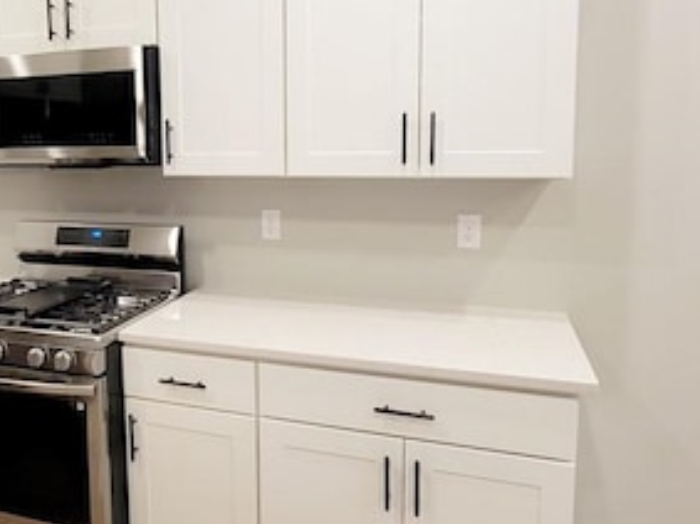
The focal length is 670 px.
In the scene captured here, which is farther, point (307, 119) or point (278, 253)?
point (278, 253)

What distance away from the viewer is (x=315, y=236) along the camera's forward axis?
100 inches

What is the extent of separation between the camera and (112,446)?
2.13 meters

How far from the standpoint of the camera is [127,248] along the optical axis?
260 cm

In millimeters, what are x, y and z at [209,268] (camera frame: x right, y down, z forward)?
(-576, 23, 2654)

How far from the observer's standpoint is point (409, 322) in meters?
2.33

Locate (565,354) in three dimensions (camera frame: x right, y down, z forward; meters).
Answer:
(0.58, 0.25, 2.07)

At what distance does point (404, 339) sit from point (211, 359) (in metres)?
0.59

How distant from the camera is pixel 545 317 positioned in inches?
96.0

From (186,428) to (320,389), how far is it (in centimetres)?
47

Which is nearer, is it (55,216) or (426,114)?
(426,114)

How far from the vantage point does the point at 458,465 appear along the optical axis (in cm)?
196

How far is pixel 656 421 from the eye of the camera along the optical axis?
2.49 metres

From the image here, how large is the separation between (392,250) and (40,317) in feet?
4.15

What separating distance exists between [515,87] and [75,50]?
4.94ft

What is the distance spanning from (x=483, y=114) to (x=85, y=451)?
162 centimetres

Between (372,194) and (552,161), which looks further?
(372,194)

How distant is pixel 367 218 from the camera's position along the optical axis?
249 centimetres

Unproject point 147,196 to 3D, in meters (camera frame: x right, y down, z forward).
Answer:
(-0.84, -0.27, 2.65)

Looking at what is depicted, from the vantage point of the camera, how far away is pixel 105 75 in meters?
2.23

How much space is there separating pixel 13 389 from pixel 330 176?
4.15 feet
